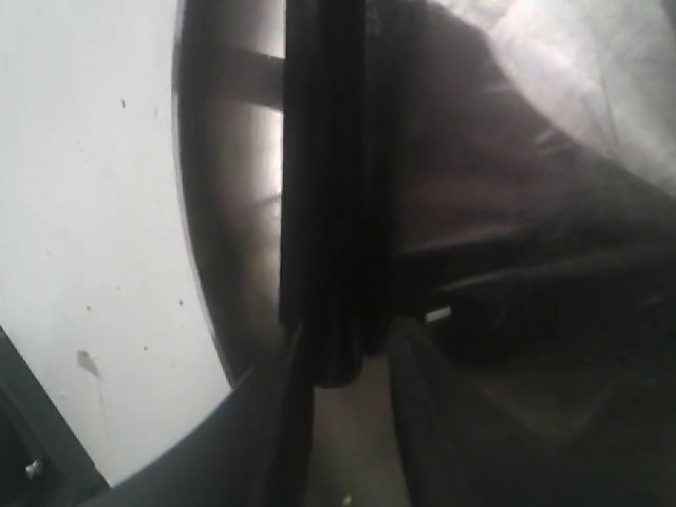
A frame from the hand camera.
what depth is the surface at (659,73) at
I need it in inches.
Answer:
~3.7 inches.
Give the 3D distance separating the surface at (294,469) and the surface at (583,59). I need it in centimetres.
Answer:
~9.4 centimetres.
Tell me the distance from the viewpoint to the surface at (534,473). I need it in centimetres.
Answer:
~6.3 centimetres.
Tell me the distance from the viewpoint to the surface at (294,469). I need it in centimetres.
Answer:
~9.5 centimetres.
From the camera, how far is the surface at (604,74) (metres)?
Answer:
~0.099 metres.
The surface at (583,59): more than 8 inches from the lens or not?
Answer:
No.
